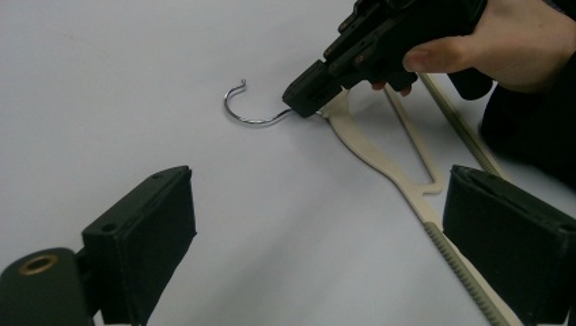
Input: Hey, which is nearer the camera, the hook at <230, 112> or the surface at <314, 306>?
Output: the surface at <314, 306>
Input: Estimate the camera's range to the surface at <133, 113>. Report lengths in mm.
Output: around 213 millimeters
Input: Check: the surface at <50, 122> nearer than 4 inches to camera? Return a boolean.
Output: false
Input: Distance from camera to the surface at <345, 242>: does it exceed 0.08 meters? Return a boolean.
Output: true
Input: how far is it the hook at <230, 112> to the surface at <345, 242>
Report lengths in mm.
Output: around 126 millimeters
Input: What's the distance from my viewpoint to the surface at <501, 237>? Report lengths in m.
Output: around 0.073 meters
